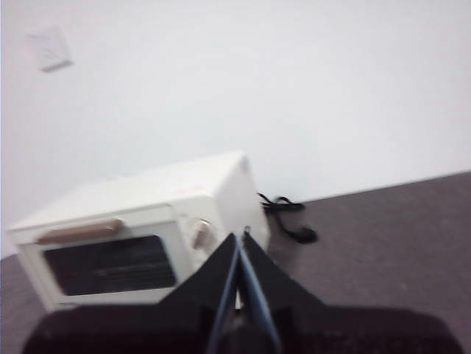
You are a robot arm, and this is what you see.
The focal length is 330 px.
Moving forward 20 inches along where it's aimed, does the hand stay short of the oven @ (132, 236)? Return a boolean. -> False
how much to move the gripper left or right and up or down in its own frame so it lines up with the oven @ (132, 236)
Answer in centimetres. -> left 15.7 and down 18.2
